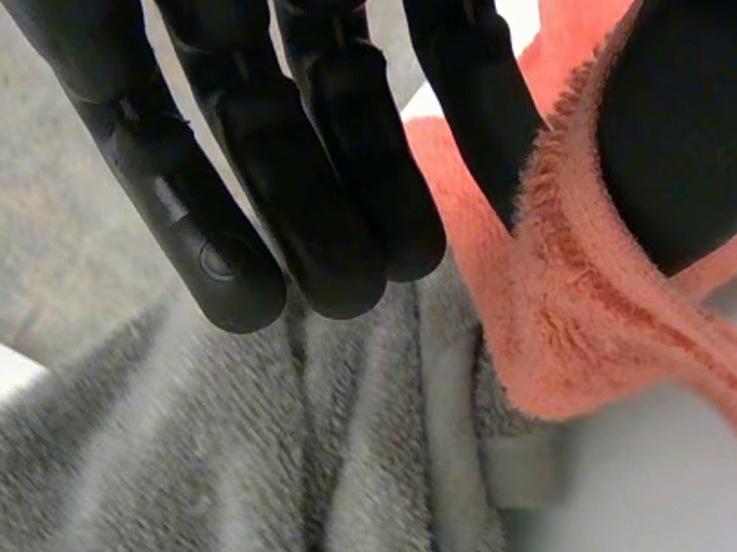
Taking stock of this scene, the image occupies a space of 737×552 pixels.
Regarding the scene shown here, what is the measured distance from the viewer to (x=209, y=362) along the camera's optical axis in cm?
19.8

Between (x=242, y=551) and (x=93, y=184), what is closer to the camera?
(x=242, y=551)

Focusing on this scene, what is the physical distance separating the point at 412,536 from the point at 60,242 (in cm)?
47.3

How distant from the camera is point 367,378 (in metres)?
0.210

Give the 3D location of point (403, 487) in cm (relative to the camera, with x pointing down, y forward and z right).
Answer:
(5.7, 19.0, 1.0)

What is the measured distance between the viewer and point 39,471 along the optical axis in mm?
204

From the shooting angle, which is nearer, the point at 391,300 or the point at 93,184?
the point at 391,300

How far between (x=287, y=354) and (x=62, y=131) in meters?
0.422

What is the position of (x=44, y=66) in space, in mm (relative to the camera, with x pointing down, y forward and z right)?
(-151, 544, -233)

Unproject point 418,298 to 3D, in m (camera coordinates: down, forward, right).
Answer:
(0.007, 0.214, 0.015)

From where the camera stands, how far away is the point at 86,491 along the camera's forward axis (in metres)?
0.200

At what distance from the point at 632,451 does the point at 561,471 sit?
0.85 inches

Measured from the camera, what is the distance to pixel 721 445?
0.172 meters

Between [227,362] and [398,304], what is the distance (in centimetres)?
5.4

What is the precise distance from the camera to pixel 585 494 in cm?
19.1

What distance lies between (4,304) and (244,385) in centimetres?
45.3

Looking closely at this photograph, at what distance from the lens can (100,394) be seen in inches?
8.65

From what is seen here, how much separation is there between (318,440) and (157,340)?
0.205ft

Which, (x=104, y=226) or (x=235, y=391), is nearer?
(x=235, y=391)

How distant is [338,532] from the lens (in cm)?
19.6

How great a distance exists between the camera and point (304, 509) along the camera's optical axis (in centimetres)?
19.7
